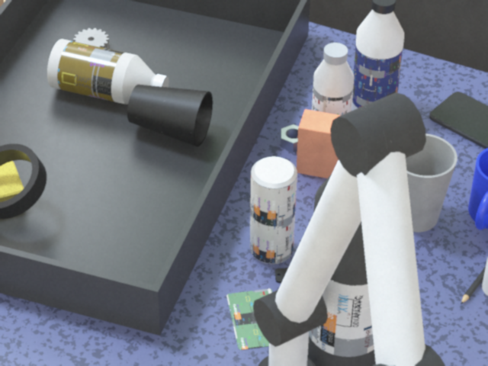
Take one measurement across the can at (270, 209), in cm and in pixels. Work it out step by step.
Actual size ≈ 5.2 cm
Edge pixels: (250, 209), (294, 210)
Size in pixels = √((294 − 250)² + (210 − 209)²) = 44 px
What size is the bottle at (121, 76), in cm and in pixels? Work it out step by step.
Actual size ≈ 15.9 cm
Edge pixels: (49, 61), (163, 86)
Size in pixels = √((163 − 49)² + (86 − 61)²) = 117 px
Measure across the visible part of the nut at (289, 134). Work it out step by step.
Actual size ≈ 3.4 cm
Edge pixels: (288, 150), (290, 125)
Size in pixels = √((290 − 288)² + (150 − 125)²) = 25 px
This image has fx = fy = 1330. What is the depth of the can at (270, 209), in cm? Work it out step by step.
Distance = focal length × actual size ÷ size in pixels = 1330 × 5.2 ÷ 44 = 157.2 cm
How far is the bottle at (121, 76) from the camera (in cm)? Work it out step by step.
Distance = focal length × actual size ÷ size in pixels = 1330 × 15.9 ÷ 117 = 180.7 cm
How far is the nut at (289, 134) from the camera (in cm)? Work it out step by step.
Distance = focal length × actual size ÷ size in pixels = 1330 × 3.4 ÷ 25 = 180.9 cm
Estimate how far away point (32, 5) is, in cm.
193.5
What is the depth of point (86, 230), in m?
1.635
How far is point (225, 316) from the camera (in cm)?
154.0
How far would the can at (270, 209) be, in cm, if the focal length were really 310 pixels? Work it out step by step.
Distance = focal length × actual size ÷ size in pixels = 310 × 5.2 ÷ 44 = 36.6 cm
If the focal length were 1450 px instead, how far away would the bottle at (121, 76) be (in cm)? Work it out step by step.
Distance = focal length × actual size ÷ size in pixels = 1450 × 15.9 ÷ 117 = 197.1 cm
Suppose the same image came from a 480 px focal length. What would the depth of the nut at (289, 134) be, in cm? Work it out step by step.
Distance = focal length × actual size ÷ size in pixels = 480 × 3.4 ÷ 25 = 65.3 cm
